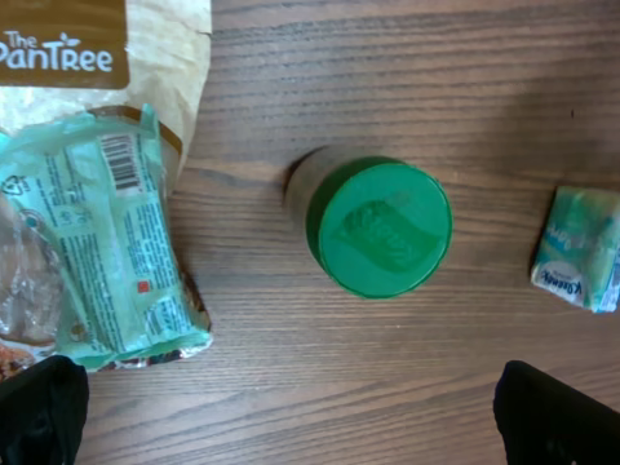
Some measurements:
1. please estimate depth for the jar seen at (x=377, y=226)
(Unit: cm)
I'd estimate 19.3 cm.
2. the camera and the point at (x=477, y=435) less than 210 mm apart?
no
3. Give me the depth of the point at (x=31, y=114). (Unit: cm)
Depth: 18.2 cm.
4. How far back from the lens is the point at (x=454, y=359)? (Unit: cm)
33.4 cm or so.
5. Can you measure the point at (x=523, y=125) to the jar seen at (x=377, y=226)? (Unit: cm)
16.6 cm or so.
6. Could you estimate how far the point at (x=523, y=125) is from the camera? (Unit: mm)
That's 292 mm.
